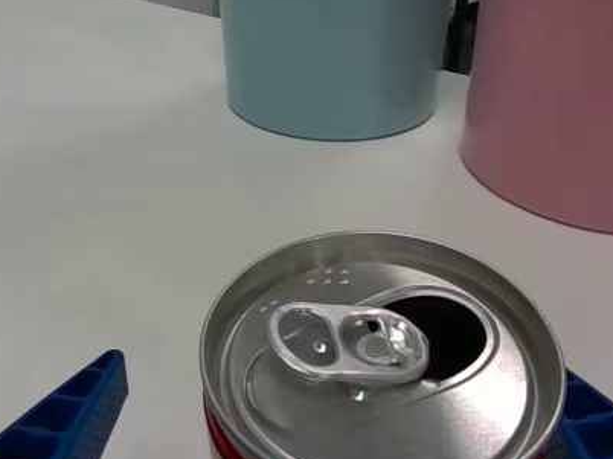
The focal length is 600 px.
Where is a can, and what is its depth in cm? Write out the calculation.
Pixel: (372, 447)
Edges: (212, 453), (543, 453)
Size in pixels = 543 - 212 = 331 px
Real size ≈ 4.3 cm
Distance = focal length * real size / size in pixels = 600 * 4.3 / 331 = 7.8 cm
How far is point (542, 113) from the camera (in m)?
0.283
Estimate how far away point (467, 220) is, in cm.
30.1
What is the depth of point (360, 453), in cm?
7.4
